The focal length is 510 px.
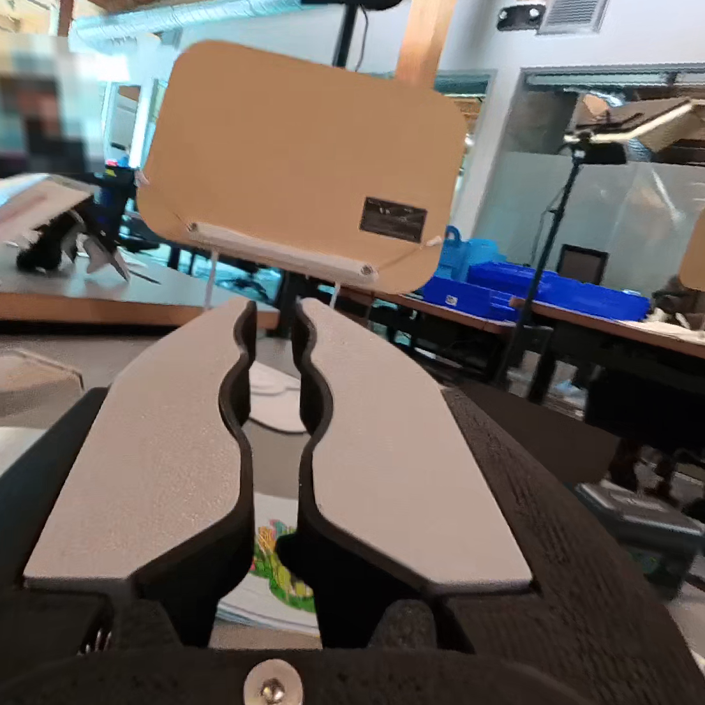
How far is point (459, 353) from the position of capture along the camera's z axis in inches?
83.25

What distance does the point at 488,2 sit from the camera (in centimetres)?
396.8

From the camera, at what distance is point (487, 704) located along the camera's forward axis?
0.173 feet

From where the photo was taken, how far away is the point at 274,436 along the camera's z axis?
1.586 ft

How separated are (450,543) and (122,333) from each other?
67.5cm

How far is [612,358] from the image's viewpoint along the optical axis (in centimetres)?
165.7

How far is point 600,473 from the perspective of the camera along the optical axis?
0.586 meters

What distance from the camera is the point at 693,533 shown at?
39.3cm

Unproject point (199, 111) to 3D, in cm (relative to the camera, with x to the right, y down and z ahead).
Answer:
(-17.5, -27.0, 54.6)

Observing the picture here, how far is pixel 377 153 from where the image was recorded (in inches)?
22.67

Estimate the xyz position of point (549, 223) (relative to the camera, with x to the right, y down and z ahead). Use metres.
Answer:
(1.348, -0.928, 3.893)

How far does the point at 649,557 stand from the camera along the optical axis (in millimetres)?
391

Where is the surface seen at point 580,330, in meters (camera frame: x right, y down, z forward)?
(0.681, -0.073, 1.714)
